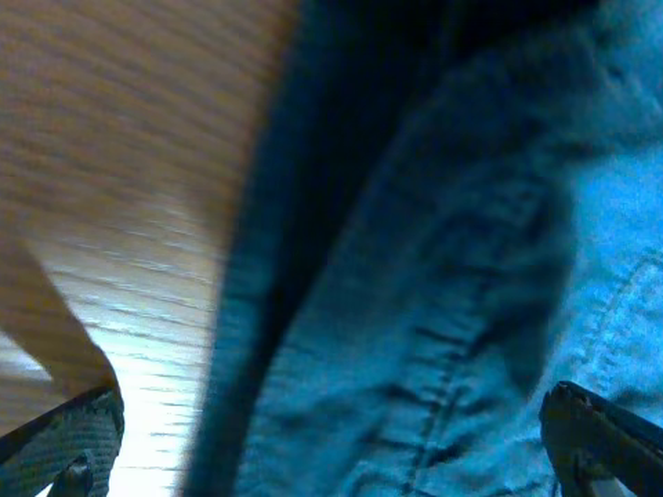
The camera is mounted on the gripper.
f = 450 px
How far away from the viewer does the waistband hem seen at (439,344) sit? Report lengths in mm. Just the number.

141

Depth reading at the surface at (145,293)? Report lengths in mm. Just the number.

93

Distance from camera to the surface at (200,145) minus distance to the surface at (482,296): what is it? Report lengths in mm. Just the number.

-54

